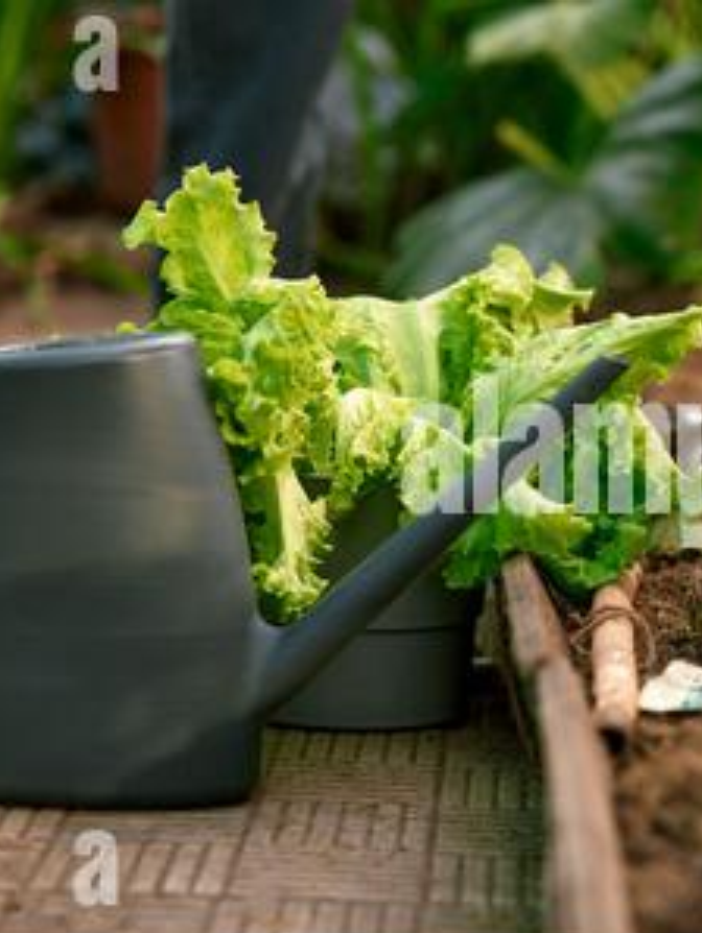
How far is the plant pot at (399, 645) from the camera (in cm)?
134.9
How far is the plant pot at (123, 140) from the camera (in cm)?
505.1
